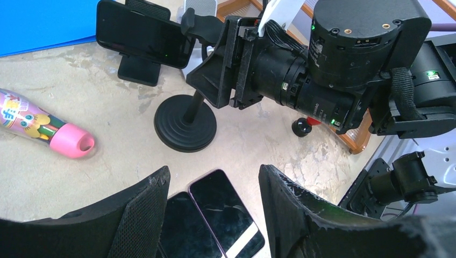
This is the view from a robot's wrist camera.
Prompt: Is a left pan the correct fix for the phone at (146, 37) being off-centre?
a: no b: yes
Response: b

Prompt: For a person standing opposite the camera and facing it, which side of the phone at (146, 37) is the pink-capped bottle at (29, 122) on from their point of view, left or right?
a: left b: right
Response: b

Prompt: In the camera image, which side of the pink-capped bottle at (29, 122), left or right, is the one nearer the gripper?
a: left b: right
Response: b

